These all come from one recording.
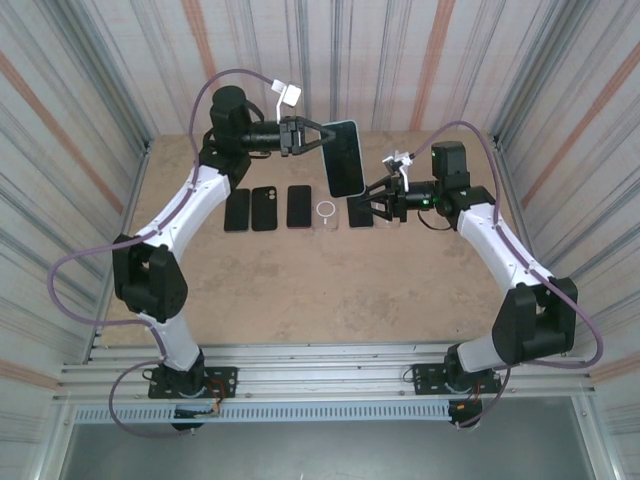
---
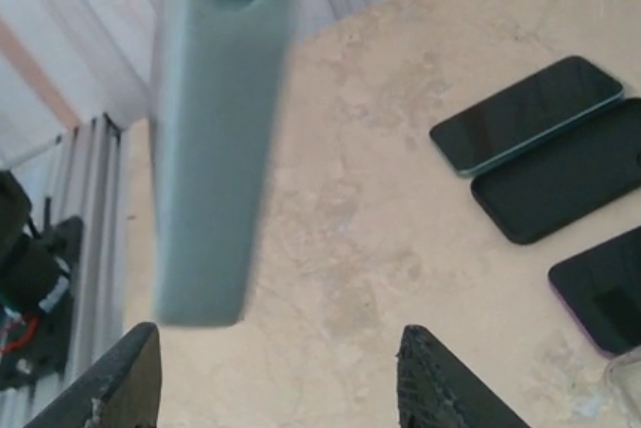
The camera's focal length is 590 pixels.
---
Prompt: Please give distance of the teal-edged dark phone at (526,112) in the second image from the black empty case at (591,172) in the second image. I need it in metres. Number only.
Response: 0.081

